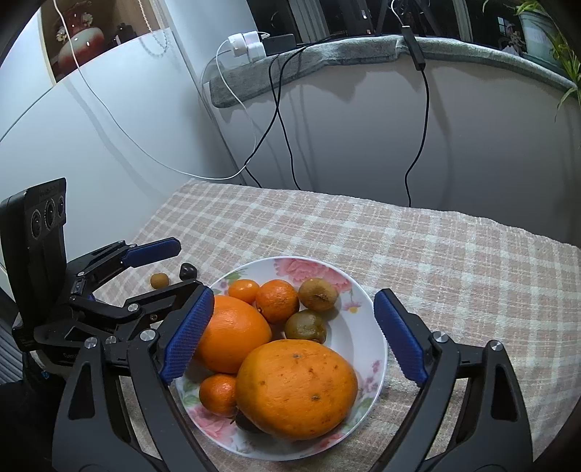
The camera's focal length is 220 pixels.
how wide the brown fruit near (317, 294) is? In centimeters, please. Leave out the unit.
2.9
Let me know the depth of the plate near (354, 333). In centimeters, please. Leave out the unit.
15.0
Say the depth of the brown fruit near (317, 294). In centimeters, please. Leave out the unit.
15.9
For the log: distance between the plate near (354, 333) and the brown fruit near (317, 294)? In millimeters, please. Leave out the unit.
42
